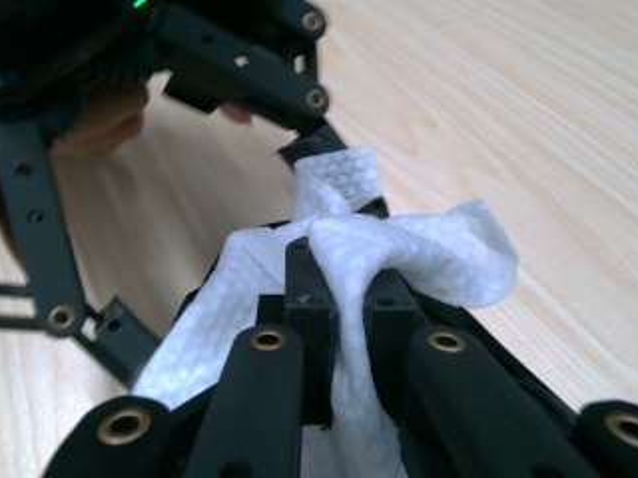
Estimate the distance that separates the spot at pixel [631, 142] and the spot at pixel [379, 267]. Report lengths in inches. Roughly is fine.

Approx. 8 in

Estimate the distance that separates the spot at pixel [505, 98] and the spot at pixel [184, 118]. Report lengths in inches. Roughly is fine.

Approx. 6 in

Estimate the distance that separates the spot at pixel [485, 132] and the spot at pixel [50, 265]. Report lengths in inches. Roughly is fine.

Approx. 8 in

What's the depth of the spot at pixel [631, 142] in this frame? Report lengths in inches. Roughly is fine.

Approx. 8 in

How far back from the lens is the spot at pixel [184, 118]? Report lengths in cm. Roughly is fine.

Approx. 21 cm

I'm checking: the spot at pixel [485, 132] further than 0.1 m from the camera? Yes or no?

Yes

